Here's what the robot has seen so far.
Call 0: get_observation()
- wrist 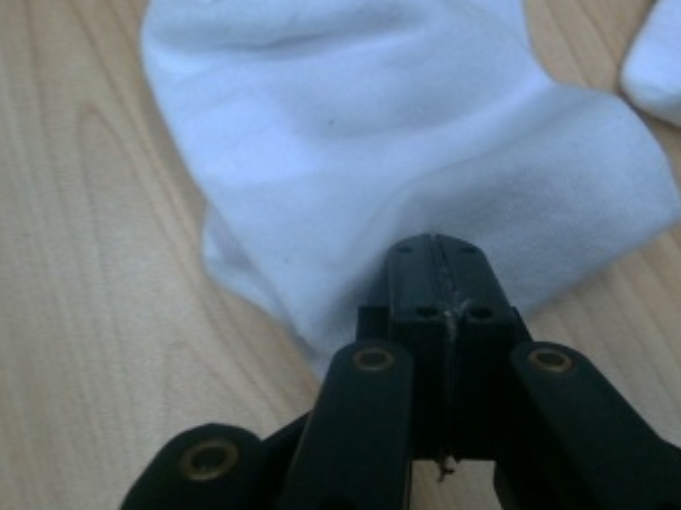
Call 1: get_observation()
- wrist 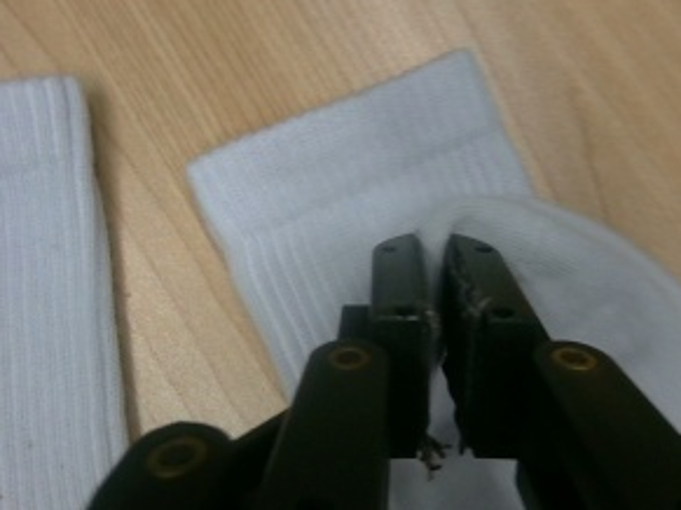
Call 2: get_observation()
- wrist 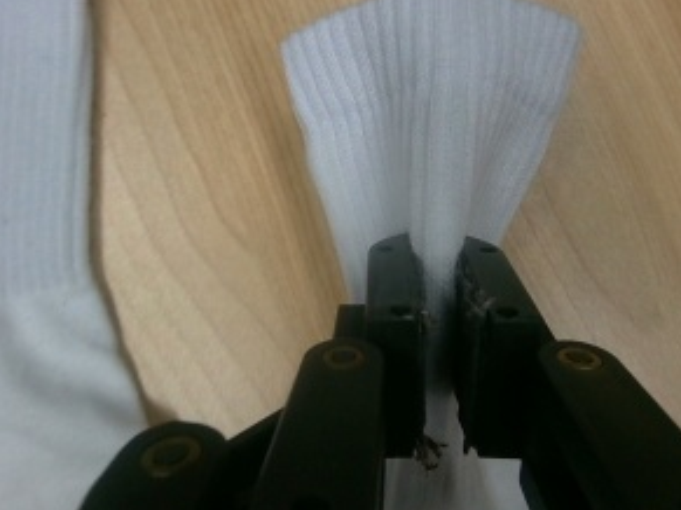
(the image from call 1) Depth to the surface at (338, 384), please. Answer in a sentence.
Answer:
The range from the camera to the surface at (338, 384) is 2.6 inches.
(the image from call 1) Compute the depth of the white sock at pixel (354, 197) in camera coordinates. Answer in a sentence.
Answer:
Along the camera's viewing axis, the white sock at pixel (354, 197) is 4.4 inches out.
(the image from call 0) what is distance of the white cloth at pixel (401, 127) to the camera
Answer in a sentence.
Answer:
The picture puts the white cloth at pixel (401, 127) at a depth of 4.1 inches.
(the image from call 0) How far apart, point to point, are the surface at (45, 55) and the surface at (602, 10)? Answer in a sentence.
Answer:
The distance of the surface at (45, 55) from the surface at (602, 10) is about 5.6 inches.
